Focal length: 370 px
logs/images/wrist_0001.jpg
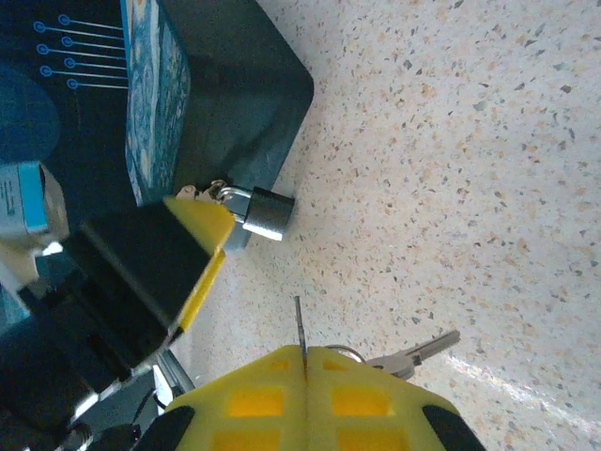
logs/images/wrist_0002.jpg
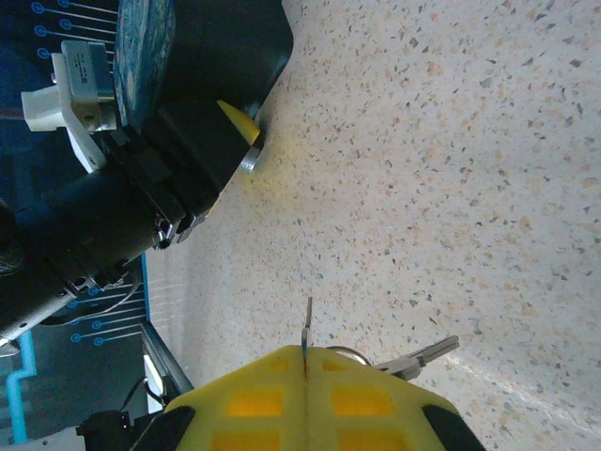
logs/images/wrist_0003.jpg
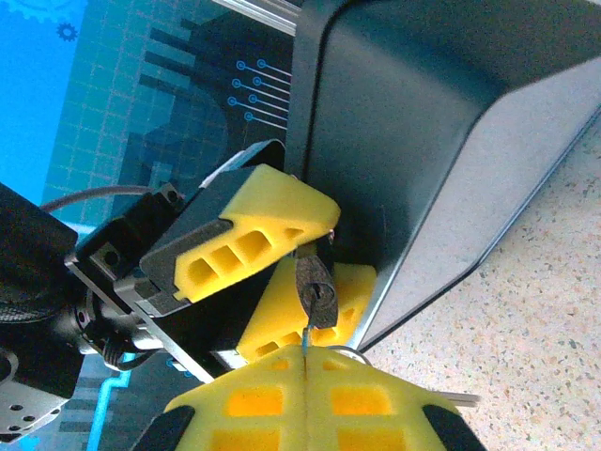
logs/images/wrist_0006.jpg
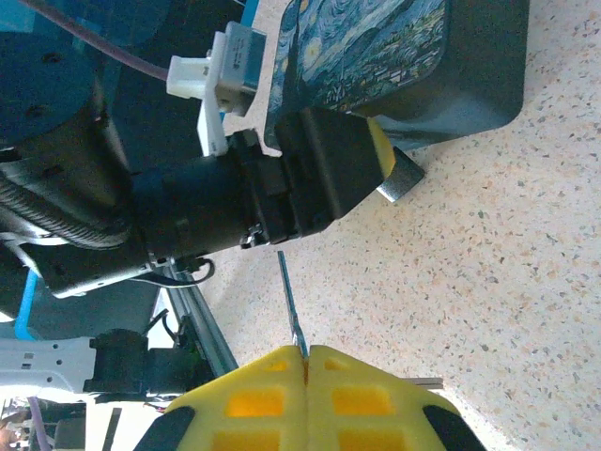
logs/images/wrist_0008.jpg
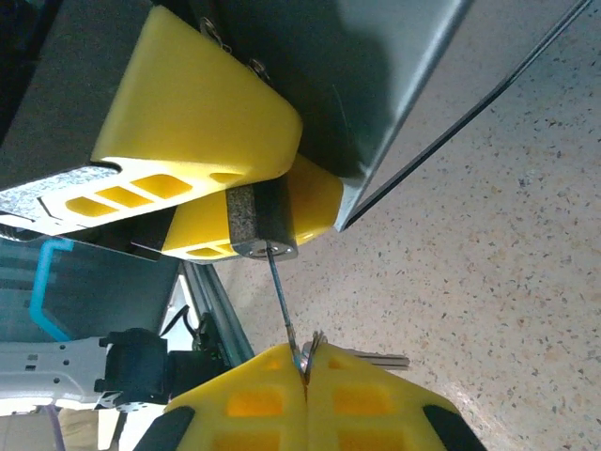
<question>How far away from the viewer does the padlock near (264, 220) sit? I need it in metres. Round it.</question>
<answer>0.09m</answer>
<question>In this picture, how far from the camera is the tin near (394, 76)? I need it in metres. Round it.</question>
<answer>0.06m</answer>
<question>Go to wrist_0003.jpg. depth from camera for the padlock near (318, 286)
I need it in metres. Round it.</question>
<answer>0.13m</answer>
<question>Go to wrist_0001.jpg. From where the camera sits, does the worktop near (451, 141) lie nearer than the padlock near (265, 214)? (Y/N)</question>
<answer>Y</answer>
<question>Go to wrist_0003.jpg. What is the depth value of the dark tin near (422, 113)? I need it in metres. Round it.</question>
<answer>0.11m</answer>
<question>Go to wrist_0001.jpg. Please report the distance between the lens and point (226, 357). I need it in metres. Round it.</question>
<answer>0.40m</answer>
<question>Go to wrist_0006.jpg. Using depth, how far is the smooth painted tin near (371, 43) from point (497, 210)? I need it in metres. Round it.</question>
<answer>0.12m</answer>
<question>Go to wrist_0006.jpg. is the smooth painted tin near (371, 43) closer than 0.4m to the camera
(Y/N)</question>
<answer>Y</answer>
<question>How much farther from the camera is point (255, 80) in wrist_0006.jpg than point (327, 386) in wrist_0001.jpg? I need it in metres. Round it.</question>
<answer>0.14m</answer>
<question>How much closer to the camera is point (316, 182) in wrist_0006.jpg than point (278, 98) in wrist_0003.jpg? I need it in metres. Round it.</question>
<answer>0.58m</answer>
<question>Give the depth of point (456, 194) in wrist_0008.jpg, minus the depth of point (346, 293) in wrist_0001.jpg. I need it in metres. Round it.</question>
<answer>0.03m</answer>
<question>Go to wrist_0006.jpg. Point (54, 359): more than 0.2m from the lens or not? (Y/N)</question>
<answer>Y</answer>
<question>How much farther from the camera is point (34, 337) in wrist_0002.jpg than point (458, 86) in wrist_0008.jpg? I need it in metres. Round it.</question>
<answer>0.44m</answer>
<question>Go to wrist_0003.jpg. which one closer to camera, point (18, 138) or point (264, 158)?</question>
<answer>point (264, 158)</answer>
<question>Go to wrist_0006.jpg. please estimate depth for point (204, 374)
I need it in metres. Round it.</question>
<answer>0.50m</answer>
